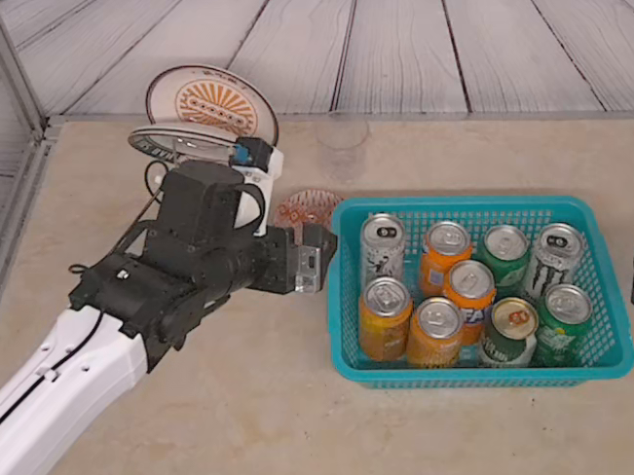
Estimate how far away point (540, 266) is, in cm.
90.1
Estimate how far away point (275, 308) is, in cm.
100.3
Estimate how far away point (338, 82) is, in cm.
121.7
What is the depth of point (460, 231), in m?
0.943
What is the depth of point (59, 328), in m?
0.522
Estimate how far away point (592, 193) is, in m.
1.139
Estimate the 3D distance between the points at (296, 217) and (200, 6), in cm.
34.8
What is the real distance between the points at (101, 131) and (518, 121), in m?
0.710
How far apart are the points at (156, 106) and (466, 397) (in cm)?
58.8
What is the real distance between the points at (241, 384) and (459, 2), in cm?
62.6
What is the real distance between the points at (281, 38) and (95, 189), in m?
0.376
